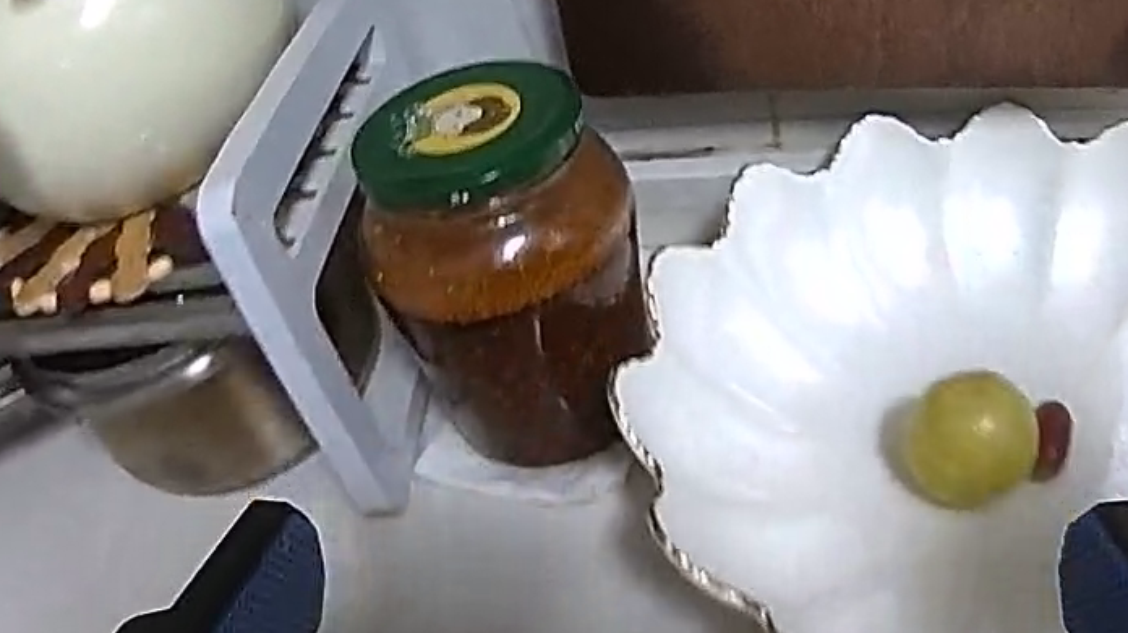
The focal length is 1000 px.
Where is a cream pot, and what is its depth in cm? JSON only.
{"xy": [104, 42], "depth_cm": 30.0}
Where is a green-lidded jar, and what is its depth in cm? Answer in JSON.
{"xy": [499, 253], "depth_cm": 32.6}
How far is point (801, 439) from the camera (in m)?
0.378
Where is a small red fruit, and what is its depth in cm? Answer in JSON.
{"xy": [1052, 441], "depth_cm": 34.3}
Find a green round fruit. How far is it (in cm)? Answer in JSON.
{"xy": [969, 437], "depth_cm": 32.4}
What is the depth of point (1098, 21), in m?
0.372
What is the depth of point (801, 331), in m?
0.407
